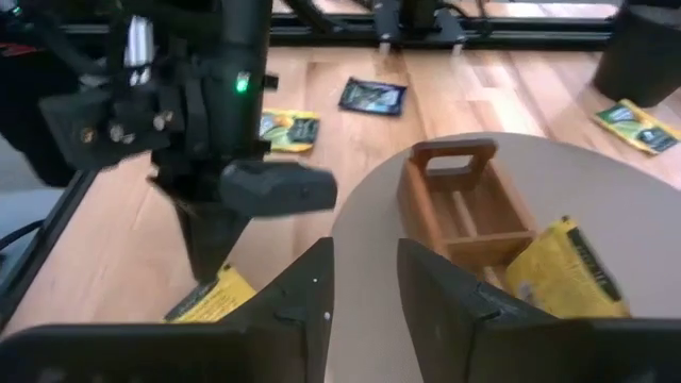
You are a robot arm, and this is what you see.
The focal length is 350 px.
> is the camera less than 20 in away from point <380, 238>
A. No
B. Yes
B
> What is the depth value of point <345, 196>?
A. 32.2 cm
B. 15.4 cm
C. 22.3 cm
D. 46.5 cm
A
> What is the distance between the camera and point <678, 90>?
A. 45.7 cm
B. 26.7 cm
A
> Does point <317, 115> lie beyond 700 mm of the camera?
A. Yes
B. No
B
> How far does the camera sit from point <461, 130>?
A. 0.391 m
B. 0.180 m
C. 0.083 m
A
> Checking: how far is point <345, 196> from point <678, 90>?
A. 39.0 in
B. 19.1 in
B
